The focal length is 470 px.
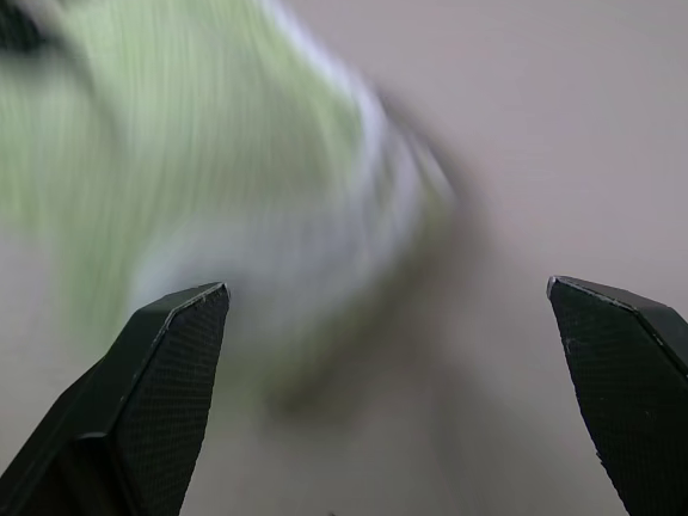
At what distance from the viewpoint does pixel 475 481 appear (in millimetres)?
119

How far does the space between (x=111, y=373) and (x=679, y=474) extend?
7.8cm

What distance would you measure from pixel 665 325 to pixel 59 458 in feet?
0.278

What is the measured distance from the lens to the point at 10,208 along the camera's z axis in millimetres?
148

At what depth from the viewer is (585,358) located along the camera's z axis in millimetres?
87

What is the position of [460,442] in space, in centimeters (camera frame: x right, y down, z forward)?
(3.2, 5.1, 12.7)

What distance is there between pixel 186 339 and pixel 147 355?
0.039 ft

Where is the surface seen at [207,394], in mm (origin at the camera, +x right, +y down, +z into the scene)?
(-26, 26, 88)

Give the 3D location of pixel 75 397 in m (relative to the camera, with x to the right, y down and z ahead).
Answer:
(-0.035, 0.018, 0.061)

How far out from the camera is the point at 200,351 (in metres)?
0.084

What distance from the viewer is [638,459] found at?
0.233ft

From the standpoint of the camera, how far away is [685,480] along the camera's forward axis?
2.42 inches

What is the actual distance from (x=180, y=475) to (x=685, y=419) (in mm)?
74

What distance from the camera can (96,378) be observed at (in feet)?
0.206

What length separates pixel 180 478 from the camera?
0.240 feet

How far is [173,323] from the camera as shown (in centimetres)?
7.2

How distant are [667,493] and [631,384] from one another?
1.6cm
